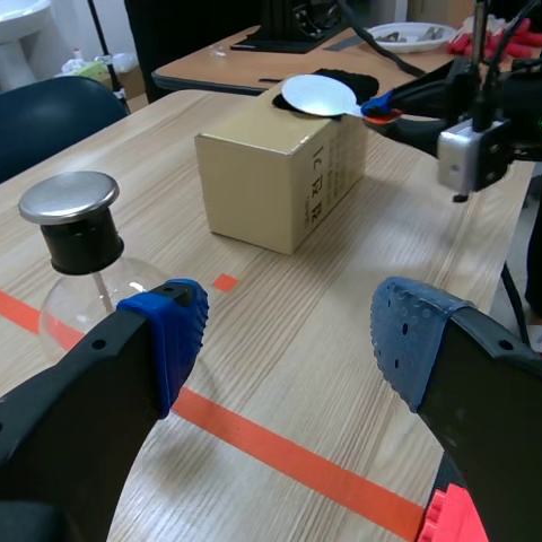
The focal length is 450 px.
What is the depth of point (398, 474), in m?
0.257
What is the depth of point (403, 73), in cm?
77.2
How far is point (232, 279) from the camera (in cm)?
40.1
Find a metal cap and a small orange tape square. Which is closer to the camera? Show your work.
Metal cap: at (66, 198), depth ≈ 22.1 cm
Small orange tape square: at (224, 282), depth ≈ 39.8 cm
Comparison: 22.1 < 39.8
Closer: metal cap
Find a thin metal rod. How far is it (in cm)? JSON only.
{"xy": [96, 276], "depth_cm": 24.3}
